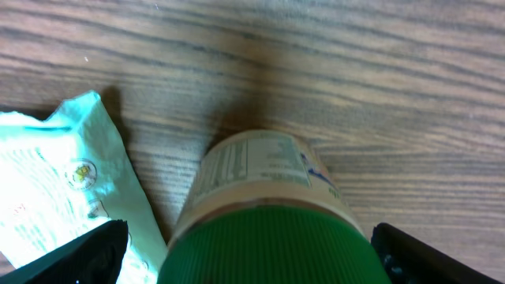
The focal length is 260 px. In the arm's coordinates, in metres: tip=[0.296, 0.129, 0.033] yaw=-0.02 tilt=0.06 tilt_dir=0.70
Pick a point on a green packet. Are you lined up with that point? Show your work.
Green packet: at (71, 189)
Where the gripper would land: (247, 178)
Gap right in the image: about -0.070 m
Gap up in the image: about 0.012 m, ignoring height (the point only appears below the landing spot because of the viewpoint)
Image right, in the arm's axes = (cos(yaw), sin(yaw)) = (cos(-0.02), sin(-0.02)) = (1.000, -0.020)
Image up, in the arm's axes = (-sin(yaw), cos(yaw)) = (0.020, 1.000)
Move = gap right * image right + gap up * image up = -0.070 * (1.000, -0.020) + 0.012 * (0.020, 1.000) = (-0.070, 0.013) m
Goal = tip + move = (0.296, 0.129) + (-0.070, 0.013) = (0.226, 0.142) m
Length of the move = sqrt((-0.070)^2 + 0.013^2) = 0.071 m
Lined up (within 0.02 m)? 0.071 >= 0.02, so no
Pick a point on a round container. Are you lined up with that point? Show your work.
Round container: at (267, 229)
Where the gripper would land: (247, 178)
Gap right in the image: about 0.003 m
Gap up in the image: about 0.026 m, ignoring height (the point only appears below the landing spot because of the viewpoint)
Image right, in the arm's axes = (cos(yaw), sin(yaw)) = (cos(-0.02), sin(-0.02)) = (1.000, -0.020)
Image up, in the arm's axes = (-sin(yaw), cos(yaw)) = (0.020, 1.000)
Move = gap right * image right + gap up * image up = 0.003 * (1.000, -0.020) + 0.026 * (0.020, 1.000) = (0.004, 0.026) m
Goal = tip + move = (0.296, 0.129) + (0.004, 0.026) = (0.300, 0.155) m
Length of the move = sqrt(0.004^2 + 0.026^2) = 0.026 m
Lined up (within 0.02 m)? 0.026 >= 0.02, so no
